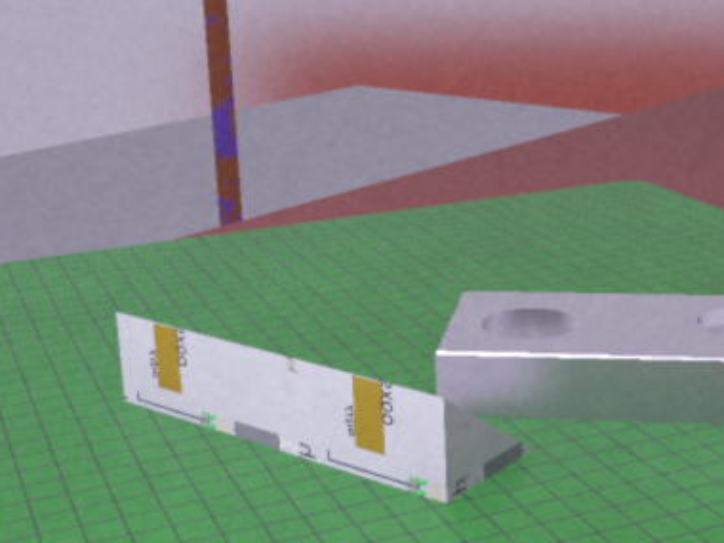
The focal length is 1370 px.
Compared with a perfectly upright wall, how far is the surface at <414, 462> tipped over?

0°.

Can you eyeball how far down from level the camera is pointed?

17°.

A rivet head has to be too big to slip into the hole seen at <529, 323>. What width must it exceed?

31 mm.

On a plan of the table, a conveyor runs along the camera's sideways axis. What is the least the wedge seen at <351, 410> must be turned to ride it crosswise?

48°.

